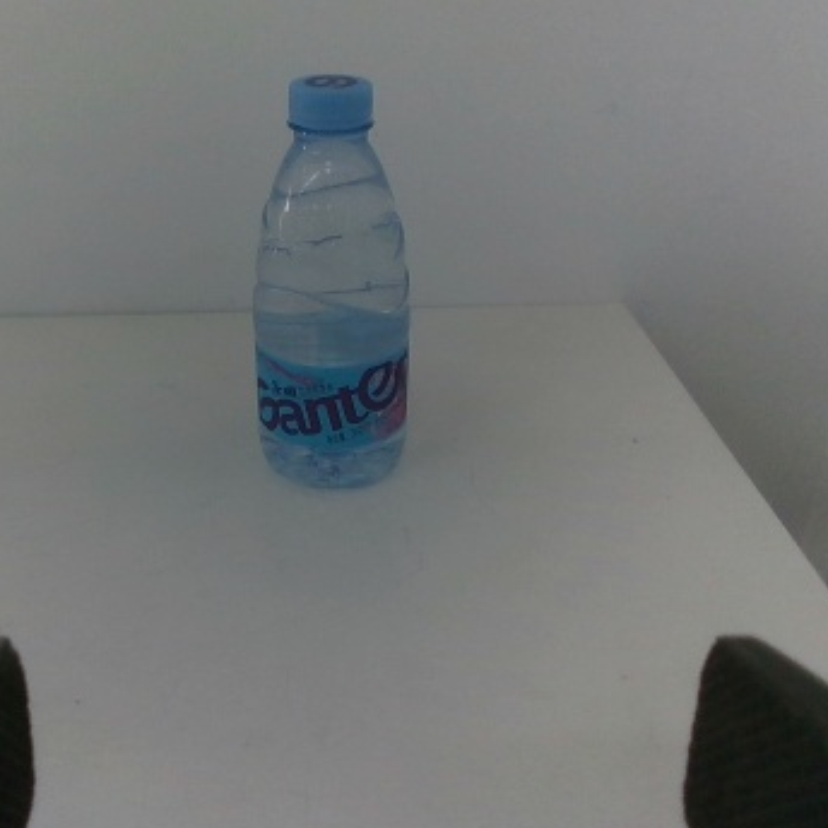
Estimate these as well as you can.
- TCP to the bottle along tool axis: 0.310m
